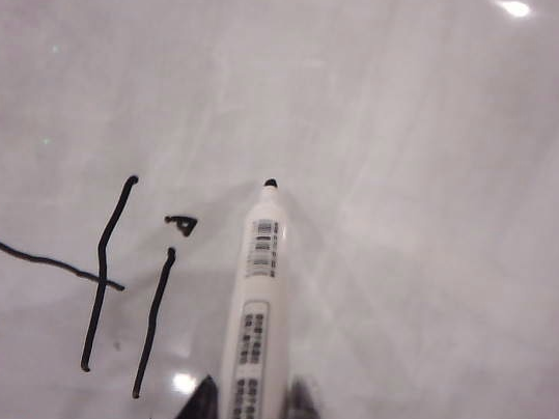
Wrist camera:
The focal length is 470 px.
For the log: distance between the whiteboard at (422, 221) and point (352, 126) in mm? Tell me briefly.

Point (352, 126) lies at a distance from the whiteboard at (422, 221) of about 46mm.

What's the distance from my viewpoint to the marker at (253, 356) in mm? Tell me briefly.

The camera is separated from the marker at (253, 356) by 97mm.

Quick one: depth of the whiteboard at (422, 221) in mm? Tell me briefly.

From the viewpoint of this photo, the whiteboard at (422, 221) is 179mm away.

